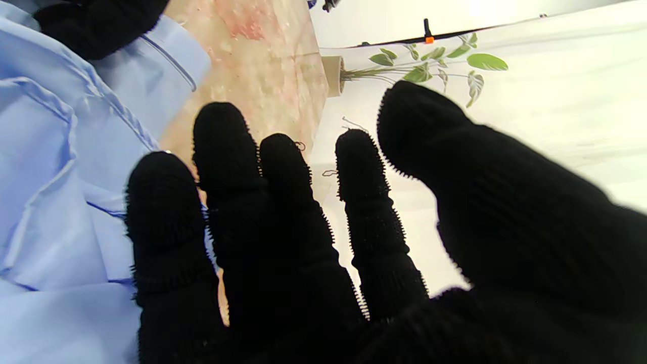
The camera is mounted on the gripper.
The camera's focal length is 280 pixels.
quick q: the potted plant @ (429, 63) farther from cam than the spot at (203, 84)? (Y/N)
Y.

